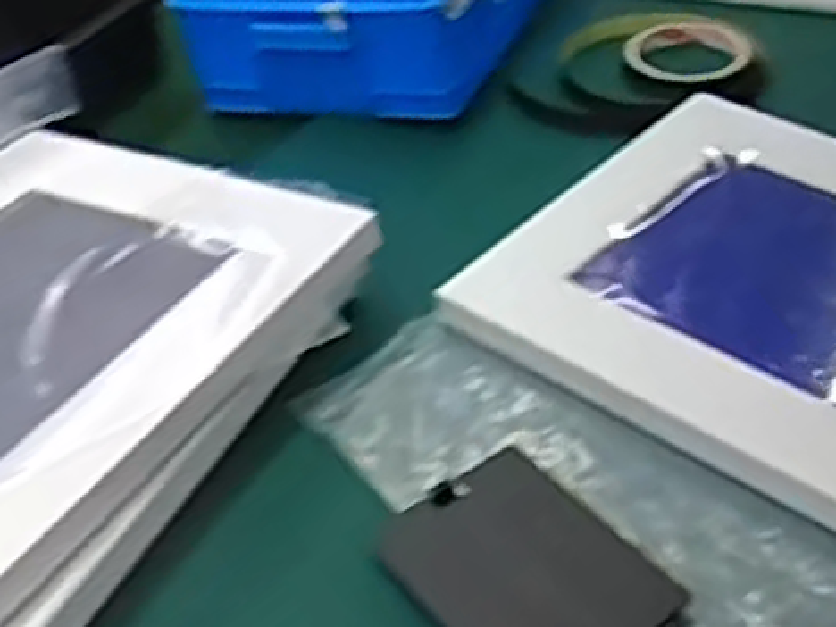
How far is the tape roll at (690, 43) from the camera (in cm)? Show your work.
Opposite edges: (621, 54), (758, 54)
Real size ≈ 9.8 cm
Size in the image = 758 − 621 = 137 px
Focal length ≈ 1270 px
Depth = focal length × real size / size in the image = 1270 × 9.8 / 137 = 90.8 cm
